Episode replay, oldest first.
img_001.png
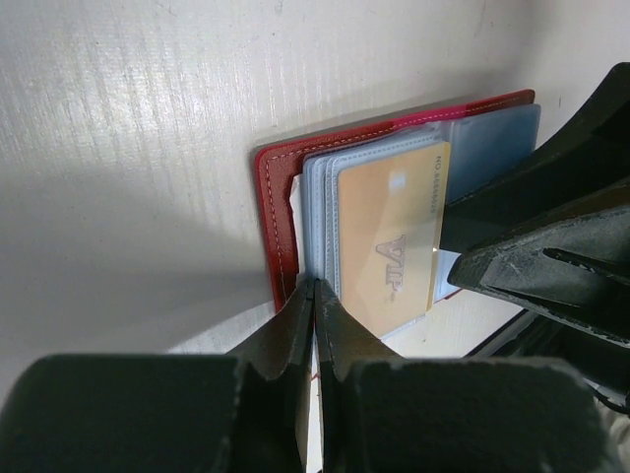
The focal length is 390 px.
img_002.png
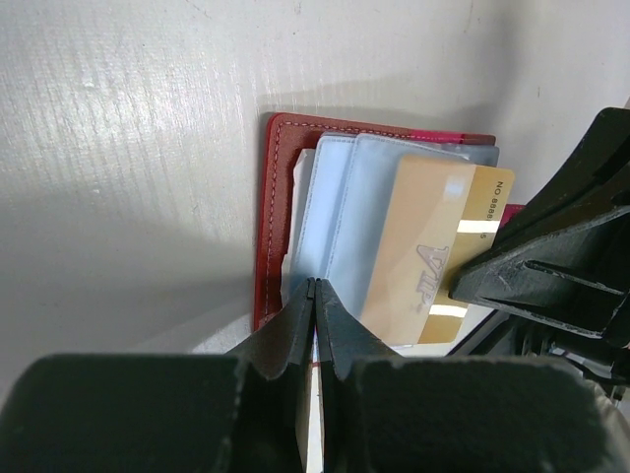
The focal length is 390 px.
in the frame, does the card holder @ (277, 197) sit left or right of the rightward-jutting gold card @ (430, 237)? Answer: left
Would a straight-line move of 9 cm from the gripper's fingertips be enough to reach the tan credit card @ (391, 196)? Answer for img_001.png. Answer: yes
